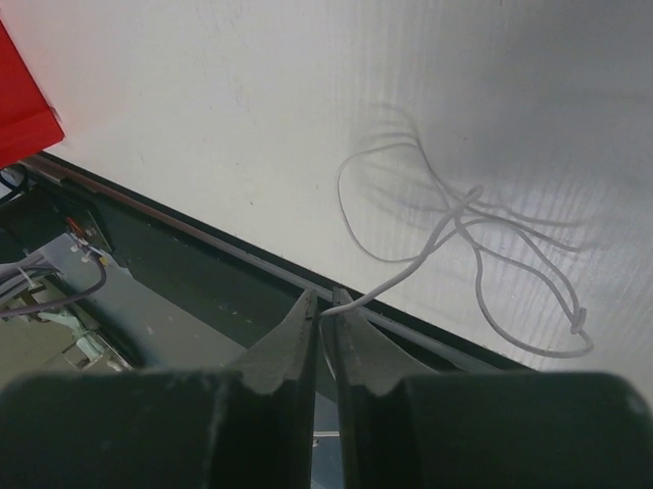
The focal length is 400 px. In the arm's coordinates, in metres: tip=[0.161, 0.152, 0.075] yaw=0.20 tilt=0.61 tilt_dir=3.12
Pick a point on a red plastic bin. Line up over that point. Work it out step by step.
Red plastic bin: at (31, 129)
Spot straight below the gripper: (405, 205)
Error right in the picture ~ -0.341 m
Error up in the picture ~ -0.043 m, ignoring height (the point only appears above the landing spot because of the viewpoint)
Picture right, in the arm's axes = (cos(yaw), sin(yaw)) = (cos(0.20), sin(0.20)) = (0.980, 0.199)
Picture up, in the arm's axes = (-sin(yaw), cos(yaw)) = (-0.199, 0.980)
Move = error right * picture right + error up * picture up = -0.341 * (0.980, 0.199) + (-0.043) * (-0.199, 0.980) = (-0.326, -0.110) m
New position = tip + move = (0.161, 0.152) + (-0.326, -0.110) = (-0.165, 0.042) m
Distance to move = sqrt((-0.326)**2 + (-0.110)**2) = 0.344 m
Already lined up (within 0.02 m)? 0.344 >= 0.02, so no
